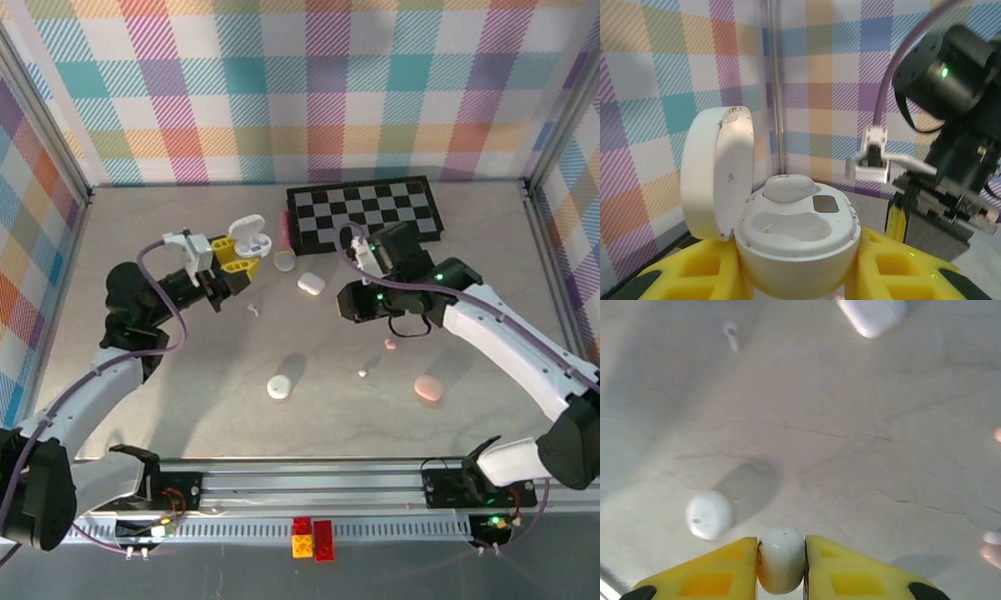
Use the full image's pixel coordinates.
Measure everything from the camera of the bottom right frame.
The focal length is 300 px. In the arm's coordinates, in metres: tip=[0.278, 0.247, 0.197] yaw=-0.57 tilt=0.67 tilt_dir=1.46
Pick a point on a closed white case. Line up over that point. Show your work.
Closed white case: at (871, 301)
Going straight down, the gripper lands at: (781, 553)
Error right in the image ≈ 0.028 m
Error up in the image ≈ 0.175 m
Image right, in the arm's axes = (cos(yaw), sin(yaw)) = (cos(-0.57), sin(-0.57)) = (0.842, -0.540)
Image up, in the arm's axes = (-sin(yaw), cos(yaw)) = (0.540, 0.842)
Move = error right × image right + error up × image up = 0.028 × (0.842, -0.540) + 0.175 × (0.540, 0.842) = (0.118, 0.132) m
Goal = tip + move = (0.278, 0.247) + (0.118, 0.132) = (0.396, 0.379) m
Distance to move = √(0.118² + 0.132²) = 0.177 m
Already lined up (within 0.02 m)? 0.177 ≥ 0.02, so no
